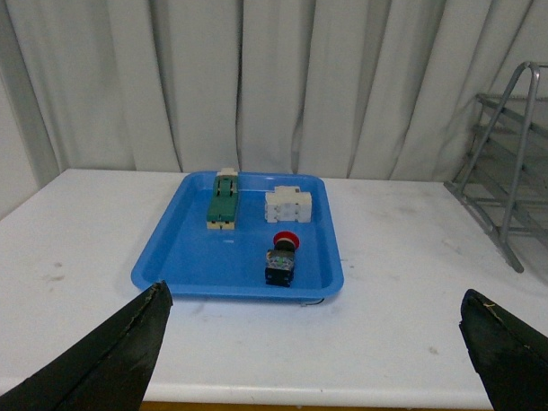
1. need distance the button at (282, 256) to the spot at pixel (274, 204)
13.6 centimetres
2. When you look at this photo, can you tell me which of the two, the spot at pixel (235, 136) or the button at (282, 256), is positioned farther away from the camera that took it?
The spot at pixel (235, 136)
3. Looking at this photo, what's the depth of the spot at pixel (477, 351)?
9.0 centimetres
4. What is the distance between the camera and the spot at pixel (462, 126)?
67.2 centimetres
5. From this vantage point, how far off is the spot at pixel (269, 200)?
59.8 centimetres
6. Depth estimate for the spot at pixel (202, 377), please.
35.9 centimetres
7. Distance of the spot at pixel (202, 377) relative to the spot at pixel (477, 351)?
32.6 centimetres
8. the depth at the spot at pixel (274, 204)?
59.3 centimetres
